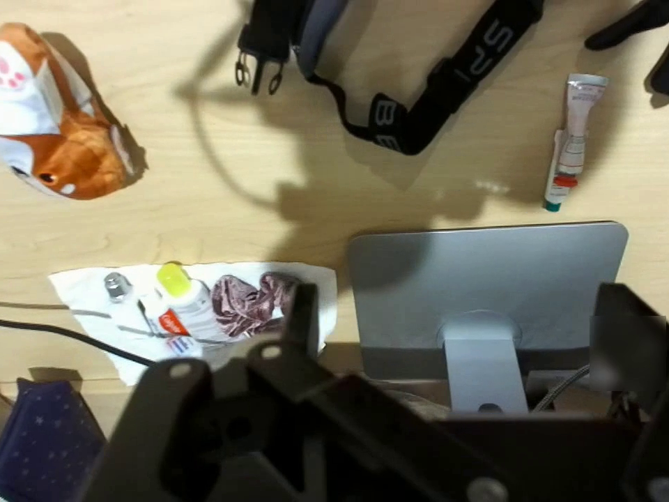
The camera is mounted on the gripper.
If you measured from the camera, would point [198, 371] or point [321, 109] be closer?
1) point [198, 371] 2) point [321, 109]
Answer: 1) point [198, 371]
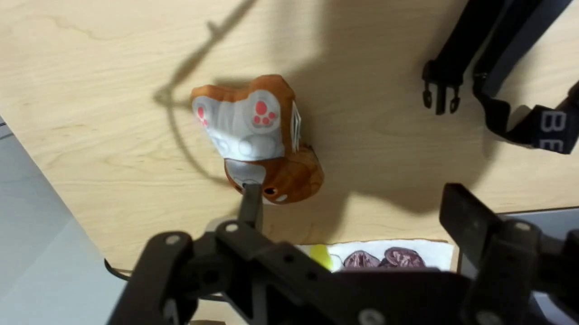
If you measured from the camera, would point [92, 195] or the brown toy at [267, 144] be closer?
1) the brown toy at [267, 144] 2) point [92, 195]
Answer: 1) the brown toy at [267, 144]
